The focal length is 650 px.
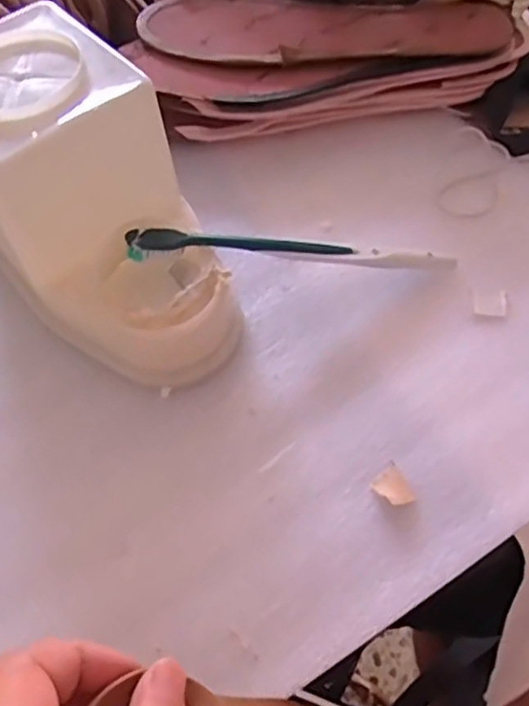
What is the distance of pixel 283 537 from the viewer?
0.989 ft

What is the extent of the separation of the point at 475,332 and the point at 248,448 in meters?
0.141

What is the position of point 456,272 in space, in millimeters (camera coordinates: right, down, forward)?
(111, -47, 381)

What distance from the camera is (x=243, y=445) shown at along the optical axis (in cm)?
32.8

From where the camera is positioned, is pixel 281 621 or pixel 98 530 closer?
pixel 281 621

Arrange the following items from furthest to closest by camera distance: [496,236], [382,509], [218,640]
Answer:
[496,236]
[382,509]
[218,640]

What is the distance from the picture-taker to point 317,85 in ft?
1.396

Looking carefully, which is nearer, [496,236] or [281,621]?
[281,621]

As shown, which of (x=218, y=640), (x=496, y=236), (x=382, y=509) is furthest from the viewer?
(x=496, y=236)

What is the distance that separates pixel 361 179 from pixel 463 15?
13.5cm

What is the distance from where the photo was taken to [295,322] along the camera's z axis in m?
0.370

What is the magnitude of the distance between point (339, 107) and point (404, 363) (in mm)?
198

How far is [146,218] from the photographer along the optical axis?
1.114 ft

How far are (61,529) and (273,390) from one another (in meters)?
0.127

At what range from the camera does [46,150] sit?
0.991 feet

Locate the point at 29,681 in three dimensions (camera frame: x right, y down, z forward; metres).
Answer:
(-0.071, 0.099, 0.192)

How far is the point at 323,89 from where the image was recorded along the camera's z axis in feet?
1.408

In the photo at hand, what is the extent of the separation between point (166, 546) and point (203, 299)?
0.124 meters

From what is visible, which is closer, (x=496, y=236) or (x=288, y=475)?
(x=288, y=475)

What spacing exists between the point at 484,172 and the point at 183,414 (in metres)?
0.249

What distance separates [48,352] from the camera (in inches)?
14.15

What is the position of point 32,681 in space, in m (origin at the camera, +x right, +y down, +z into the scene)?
(-0.070, 0.099, 0.193)

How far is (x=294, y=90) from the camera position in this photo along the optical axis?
424 mm
